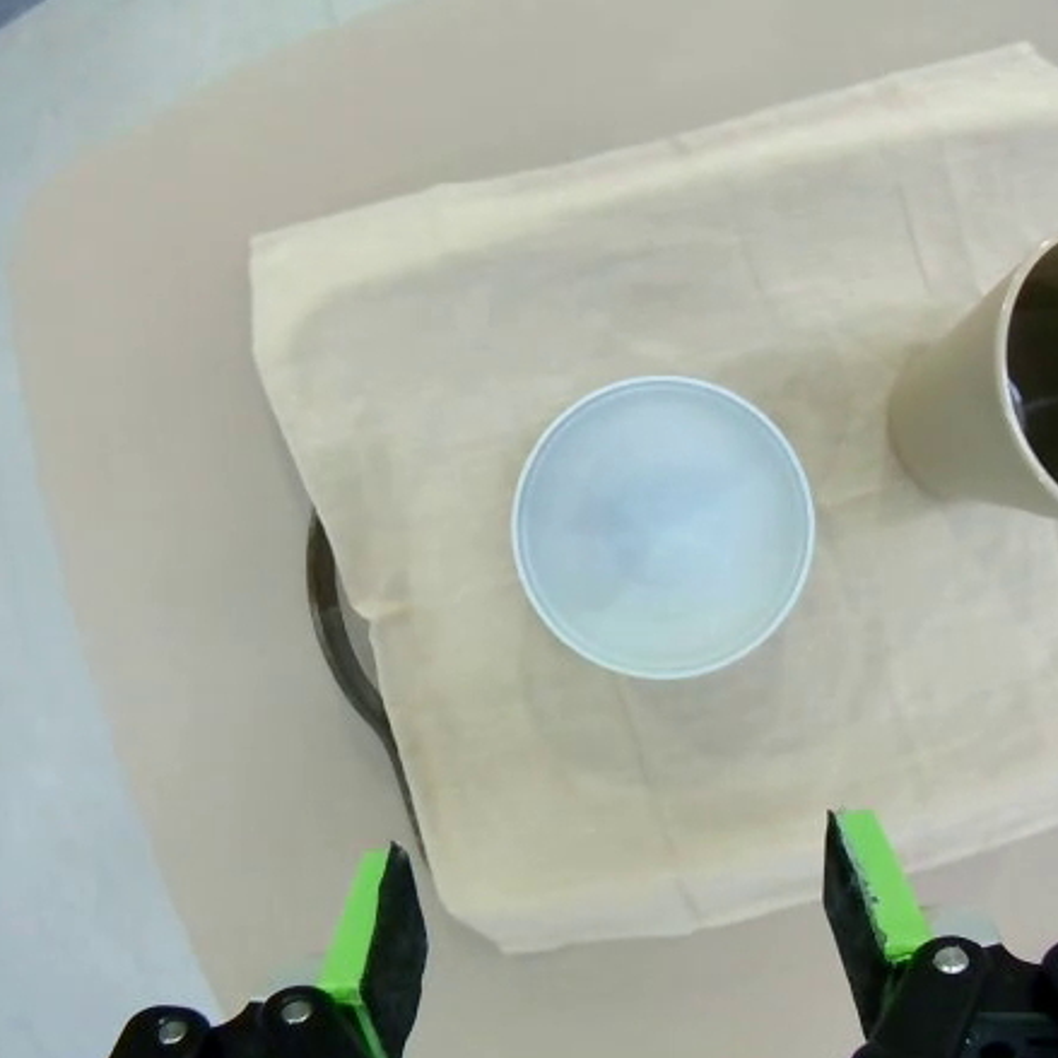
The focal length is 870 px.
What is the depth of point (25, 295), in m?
0.37
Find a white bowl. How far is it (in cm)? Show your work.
Position in the image: (663, 524)
Endpoints: (595, 393), (729, 660)
Apparent size = √((729 - 595)² + (660 - 393)²) = 299 px
Real size ≈ 11.9 cm
Depth = focal length · real size / apparent size = 870 · 11.9 / 299 = 34.6 cm
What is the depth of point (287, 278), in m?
0.35
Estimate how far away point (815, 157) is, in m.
0.35
